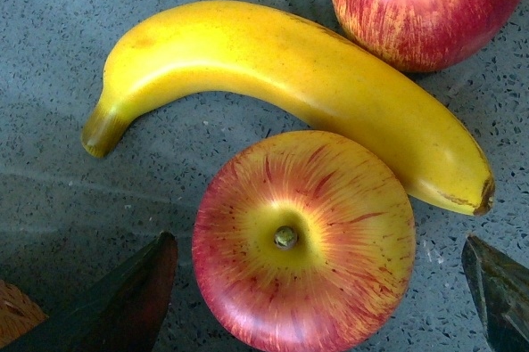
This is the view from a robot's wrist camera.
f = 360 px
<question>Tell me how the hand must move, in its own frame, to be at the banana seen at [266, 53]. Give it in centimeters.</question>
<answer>left 1.6 cm / up 3.9 cm / forward 6.9 cm</answer>
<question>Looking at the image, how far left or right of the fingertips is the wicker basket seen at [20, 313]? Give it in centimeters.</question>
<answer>left 13.0 cm</answer>
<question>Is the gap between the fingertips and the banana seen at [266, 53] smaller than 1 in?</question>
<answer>no</answer>
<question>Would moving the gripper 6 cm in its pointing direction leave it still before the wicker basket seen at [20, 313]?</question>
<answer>no</answer>
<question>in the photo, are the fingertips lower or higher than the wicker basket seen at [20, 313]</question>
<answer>higher</answer>
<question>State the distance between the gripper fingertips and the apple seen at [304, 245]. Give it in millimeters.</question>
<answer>3 mm</answer>
